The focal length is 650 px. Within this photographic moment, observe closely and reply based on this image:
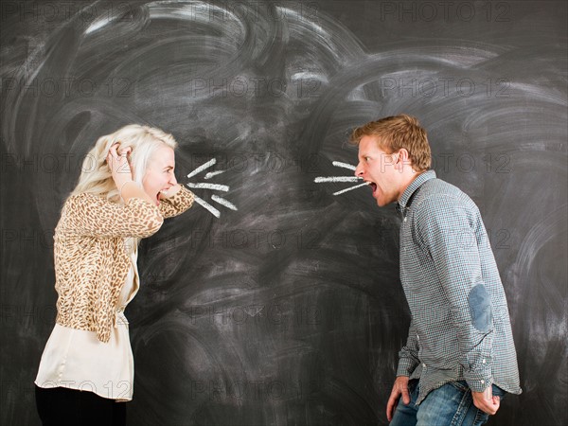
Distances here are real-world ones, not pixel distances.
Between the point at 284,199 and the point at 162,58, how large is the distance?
0.77 metres

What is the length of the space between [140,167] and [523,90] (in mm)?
1530

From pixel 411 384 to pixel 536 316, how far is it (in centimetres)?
72

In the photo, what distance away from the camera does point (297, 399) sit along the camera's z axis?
8.48 feet

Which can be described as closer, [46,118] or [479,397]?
[479,397]

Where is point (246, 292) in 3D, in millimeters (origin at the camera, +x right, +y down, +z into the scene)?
(-151, 319, 2613)

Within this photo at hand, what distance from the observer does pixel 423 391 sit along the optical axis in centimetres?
192

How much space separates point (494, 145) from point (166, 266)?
141cm

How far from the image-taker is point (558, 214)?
8.38ft

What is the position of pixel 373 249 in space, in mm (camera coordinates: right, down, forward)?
(359, 146, 2592)

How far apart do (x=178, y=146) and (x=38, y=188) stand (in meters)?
0.61

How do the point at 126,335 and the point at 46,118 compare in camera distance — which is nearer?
the point at 126,335

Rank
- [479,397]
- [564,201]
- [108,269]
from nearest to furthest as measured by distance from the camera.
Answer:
1. [479,397]
2. [108,269]
3. [564,201]

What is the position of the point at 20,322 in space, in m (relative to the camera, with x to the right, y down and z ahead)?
(-1.08, 0.45, 2.65)

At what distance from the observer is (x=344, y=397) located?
2576 millimetres

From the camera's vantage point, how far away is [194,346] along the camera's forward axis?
262cm

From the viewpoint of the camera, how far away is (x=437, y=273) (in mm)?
1847

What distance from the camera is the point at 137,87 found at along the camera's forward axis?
2.67 metres

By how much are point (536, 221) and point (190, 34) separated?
1.58 meters

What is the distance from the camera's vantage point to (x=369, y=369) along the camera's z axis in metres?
2.57

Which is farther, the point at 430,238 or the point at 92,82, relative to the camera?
the point at 92,82

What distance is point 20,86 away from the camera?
8.88 feet

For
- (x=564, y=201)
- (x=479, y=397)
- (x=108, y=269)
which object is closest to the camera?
(x=479, y=397)
